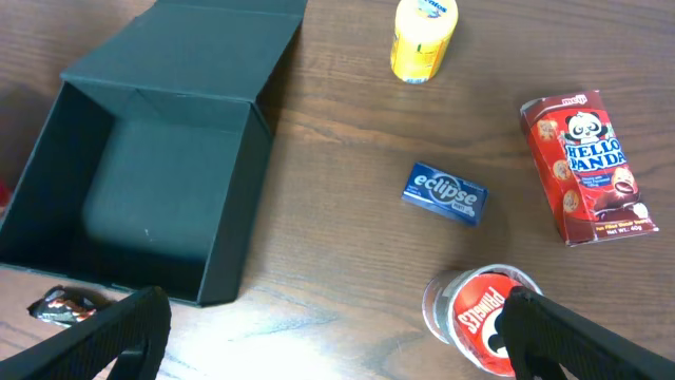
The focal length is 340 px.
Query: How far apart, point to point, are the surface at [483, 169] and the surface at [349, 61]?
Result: 0.197 meters
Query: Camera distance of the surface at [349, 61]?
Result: 0.408 meters
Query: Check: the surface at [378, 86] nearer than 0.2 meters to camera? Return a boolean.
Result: false
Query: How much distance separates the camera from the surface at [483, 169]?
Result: 0.362 meters
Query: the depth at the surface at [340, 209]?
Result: 0.361 meters
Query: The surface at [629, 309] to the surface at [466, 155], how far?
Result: 0.206 meters
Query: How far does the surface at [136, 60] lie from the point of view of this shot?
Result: 0.352 meters
